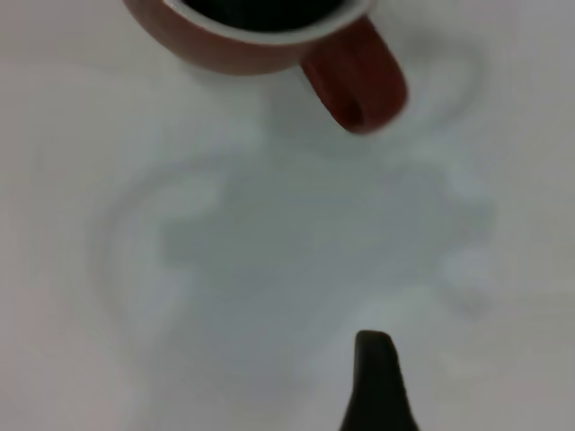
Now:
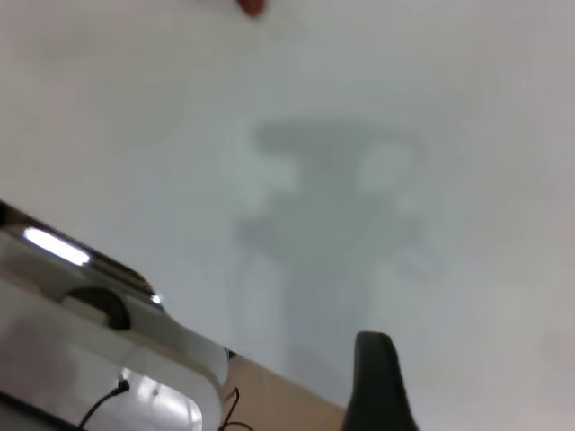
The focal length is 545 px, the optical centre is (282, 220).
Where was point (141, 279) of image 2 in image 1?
out of view
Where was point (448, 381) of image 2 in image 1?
out of view
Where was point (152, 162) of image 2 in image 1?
out of view
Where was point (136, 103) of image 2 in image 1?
out of view
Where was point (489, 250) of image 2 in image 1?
[294, 416]
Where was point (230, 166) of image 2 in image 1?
out of view
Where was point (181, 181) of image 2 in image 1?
out of view
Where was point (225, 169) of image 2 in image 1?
out of view
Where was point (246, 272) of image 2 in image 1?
out of view
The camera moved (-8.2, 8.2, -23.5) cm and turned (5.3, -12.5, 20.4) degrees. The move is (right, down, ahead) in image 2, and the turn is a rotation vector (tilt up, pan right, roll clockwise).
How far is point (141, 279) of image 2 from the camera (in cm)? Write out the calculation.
In image 1: out of view, so can't triangulate
Depth ≈ 49.4 cm
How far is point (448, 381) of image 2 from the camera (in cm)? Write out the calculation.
In image 1: out of view, so can't triangulate
Depth ≈ 51.9 cm
